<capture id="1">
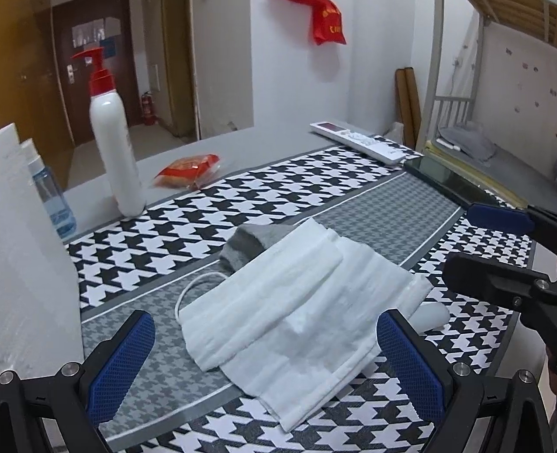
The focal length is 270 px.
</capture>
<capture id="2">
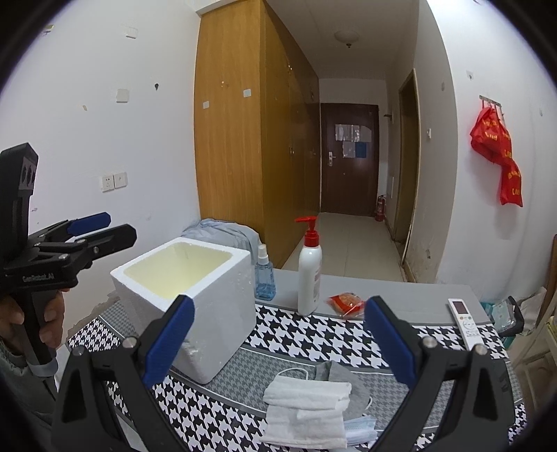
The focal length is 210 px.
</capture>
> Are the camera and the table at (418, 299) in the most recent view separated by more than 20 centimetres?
yes
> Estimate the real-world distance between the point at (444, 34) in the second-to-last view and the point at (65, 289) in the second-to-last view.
257.2 centimetres
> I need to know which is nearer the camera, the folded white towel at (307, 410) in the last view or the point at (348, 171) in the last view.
the folded white towel at (307, 410) in the last view
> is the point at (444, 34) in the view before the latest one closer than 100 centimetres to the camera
no
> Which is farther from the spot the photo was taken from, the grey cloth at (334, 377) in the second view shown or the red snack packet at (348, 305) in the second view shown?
the red snack packet
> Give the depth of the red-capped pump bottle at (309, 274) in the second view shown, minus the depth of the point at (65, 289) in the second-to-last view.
21.9 centimetres
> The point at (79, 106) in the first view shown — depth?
249.3 centimetres
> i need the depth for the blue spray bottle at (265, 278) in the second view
45.9 centimetres
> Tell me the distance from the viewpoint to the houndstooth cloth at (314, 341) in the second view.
34.9 centimetres
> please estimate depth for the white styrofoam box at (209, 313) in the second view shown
25.3 centimetres
